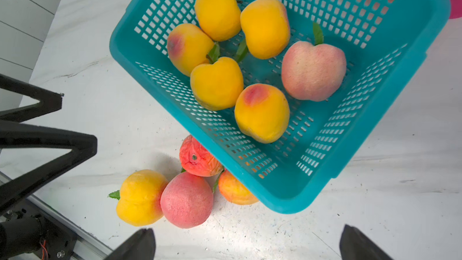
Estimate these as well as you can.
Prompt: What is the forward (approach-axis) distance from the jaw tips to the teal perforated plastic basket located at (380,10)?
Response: 198 mm.

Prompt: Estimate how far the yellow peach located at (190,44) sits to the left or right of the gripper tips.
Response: Left: 88 mm.

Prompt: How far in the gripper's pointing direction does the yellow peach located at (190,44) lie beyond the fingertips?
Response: 250 mm.

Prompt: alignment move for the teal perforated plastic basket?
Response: Right: 152 mm; up: 101 mm.

